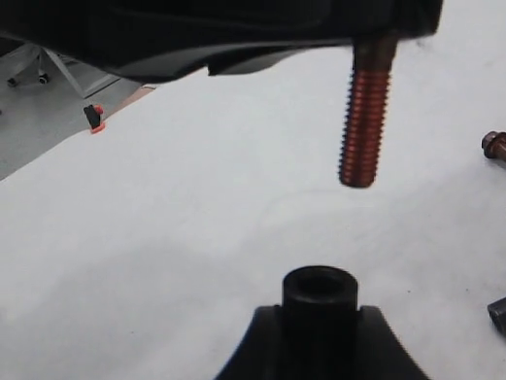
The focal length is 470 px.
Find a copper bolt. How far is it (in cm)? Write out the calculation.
Pixel: (374, 52)
Edge pixels: (352, 187), (376, 37)
Apparent size = √((376 − 352)² + (187 − 37)²) = 152 px
Real size ≈ 3.2 cm
Distance from the camera = focal length × real size ÷ apparent size = 470 × 3.2 ÷ 152 = 9.9 cm
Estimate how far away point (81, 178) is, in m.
0.500
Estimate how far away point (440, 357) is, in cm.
24.7
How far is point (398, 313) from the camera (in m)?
0.272
